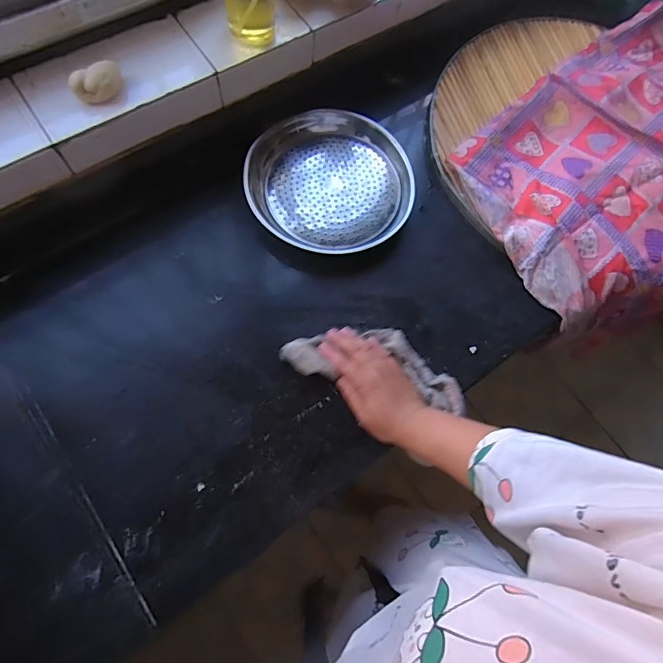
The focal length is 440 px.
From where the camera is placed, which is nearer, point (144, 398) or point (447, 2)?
point (144, 398)

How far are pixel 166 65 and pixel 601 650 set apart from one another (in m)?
0.65

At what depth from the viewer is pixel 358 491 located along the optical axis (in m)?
1.20

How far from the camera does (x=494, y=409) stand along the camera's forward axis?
1326 mm

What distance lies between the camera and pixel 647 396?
1418mm

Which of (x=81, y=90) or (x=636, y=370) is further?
(x=636, y=370)

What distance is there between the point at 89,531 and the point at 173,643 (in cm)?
84.0

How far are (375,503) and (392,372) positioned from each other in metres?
0.79

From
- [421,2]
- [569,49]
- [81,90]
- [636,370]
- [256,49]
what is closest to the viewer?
[81,90]

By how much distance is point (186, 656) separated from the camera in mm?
1098

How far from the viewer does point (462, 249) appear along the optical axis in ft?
1.99

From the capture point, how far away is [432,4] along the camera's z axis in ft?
2.12

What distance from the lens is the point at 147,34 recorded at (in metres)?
0.53

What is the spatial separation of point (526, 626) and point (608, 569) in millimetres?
50

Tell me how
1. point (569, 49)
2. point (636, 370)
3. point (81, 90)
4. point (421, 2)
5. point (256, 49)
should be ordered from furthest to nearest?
point (636, 370), point (569, 49), point (421, 2), point (256, 49), point (81, 90)

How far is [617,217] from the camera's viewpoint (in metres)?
0.59

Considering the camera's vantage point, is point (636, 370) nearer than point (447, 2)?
No

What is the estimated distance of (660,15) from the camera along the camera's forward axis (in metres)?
0.70

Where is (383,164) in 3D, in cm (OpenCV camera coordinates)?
(7.4, -24.0, 62.9)

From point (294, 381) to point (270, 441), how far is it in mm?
77

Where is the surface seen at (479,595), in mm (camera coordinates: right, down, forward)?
(83, 149, 247)

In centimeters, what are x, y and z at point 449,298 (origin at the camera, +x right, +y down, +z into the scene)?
(15.9, -4.5, 58.9)

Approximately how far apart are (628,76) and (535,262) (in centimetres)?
34.8
